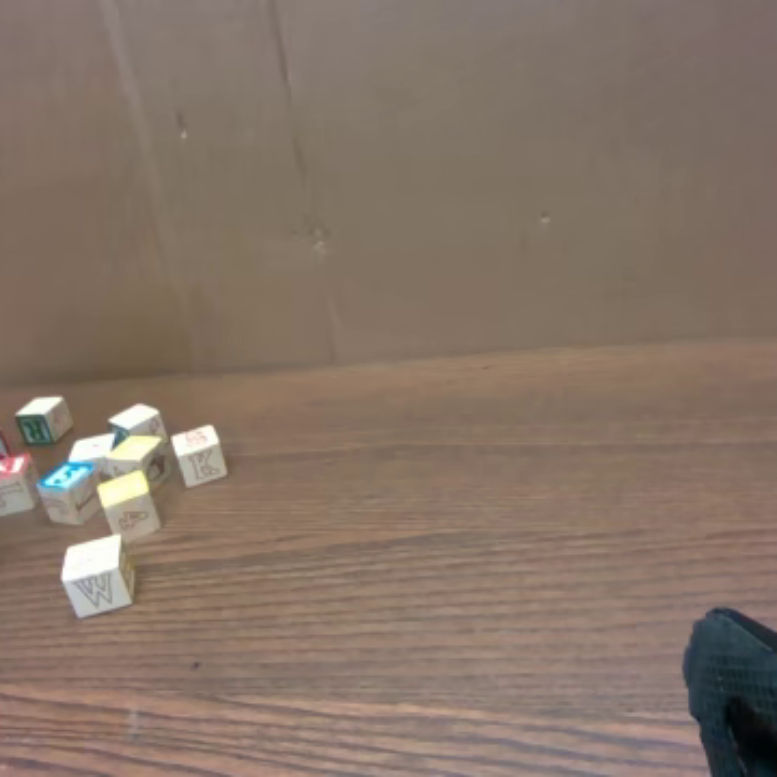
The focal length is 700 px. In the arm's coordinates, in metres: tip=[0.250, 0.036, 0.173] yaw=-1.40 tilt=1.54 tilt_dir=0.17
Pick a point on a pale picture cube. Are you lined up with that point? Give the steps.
Pale picture cube: at (98, 570)
Spot straight below the gripper: below the image
Gap right in the image ≈ -0.166 m
Gap up in the image ≈ 0.226 m
Image right, in the arm's axes = (cos(yaw), sin(yaw)) = (cos(-1.40), sin(-1.40)) = (0.170, -0.985)
Image up, in the arm's axes = (-sin(yaw), cos(yaw)) = (0.985, 0.170)
Move = gap right * image right + gap up * image up = -0.166 * (0.170, -0.985) + 0.226 * (0.985, 0.170) = (0.194, 0.202) m
Goal = tip + move = (0.250, 0.036) + (0.194, 0.202) = (0.444, 0.238) m
Distance to move = sqrt(0.194^2 + 0.202^2) = 0.280 m
Lined up (within 0.02 m)? 0.280 >= 0.02, so no
